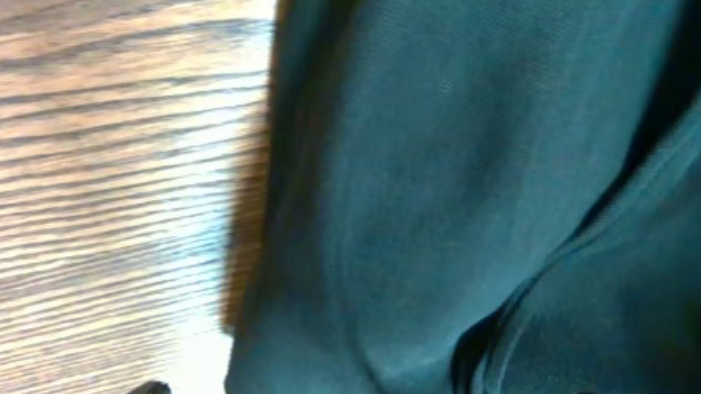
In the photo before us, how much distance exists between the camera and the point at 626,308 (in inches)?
6.89

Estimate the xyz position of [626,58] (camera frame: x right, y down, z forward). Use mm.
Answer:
(81, -41, 148)

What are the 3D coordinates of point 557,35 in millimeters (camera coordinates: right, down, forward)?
(56, -44, 138)

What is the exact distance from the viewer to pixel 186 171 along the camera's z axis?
171mm

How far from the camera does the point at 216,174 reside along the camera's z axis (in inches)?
6.84

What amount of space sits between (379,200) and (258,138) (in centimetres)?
5.1

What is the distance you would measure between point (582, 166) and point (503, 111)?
38mm

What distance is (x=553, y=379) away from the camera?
168 millimetres

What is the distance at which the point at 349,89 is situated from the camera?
13.5 centimetres

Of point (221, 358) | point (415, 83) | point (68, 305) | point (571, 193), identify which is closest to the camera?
point (415, 83)

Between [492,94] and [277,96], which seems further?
[277,96]

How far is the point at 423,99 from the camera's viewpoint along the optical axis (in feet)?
0.45

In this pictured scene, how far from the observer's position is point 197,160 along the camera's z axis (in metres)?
0.17

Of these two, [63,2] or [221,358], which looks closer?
[63,2]

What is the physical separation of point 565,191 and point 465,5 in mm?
64

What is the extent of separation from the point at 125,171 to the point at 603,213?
15.7cm

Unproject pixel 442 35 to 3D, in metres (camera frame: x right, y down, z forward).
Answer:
(0.023, -0.041, 0.131)

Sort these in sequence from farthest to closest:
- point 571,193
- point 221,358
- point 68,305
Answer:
point 221,358 → point 68,305 → point 571,193

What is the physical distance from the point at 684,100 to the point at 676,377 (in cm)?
9.1

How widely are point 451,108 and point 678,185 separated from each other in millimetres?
97

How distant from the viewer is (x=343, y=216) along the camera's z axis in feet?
0.47

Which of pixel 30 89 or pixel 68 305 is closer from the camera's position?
pixel 30 89

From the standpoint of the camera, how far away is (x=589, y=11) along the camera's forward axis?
0.14 m
